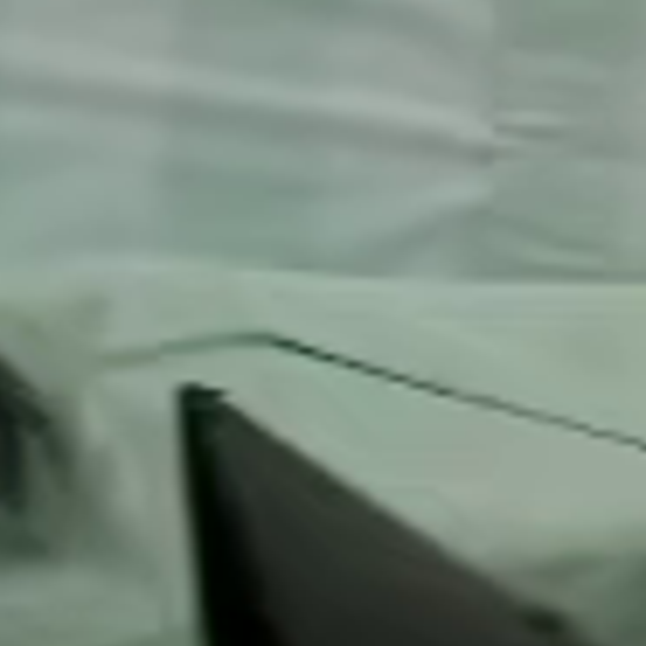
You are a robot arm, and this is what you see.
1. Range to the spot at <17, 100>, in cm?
~35.4 cm
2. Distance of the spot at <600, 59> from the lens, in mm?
~411 mm
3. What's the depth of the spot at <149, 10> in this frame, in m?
~0.366 m
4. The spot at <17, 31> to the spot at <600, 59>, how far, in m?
~0.144 m
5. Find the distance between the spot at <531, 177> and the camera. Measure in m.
~0.403 m
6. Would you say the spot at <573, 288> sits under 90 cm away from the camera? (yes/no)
Yes
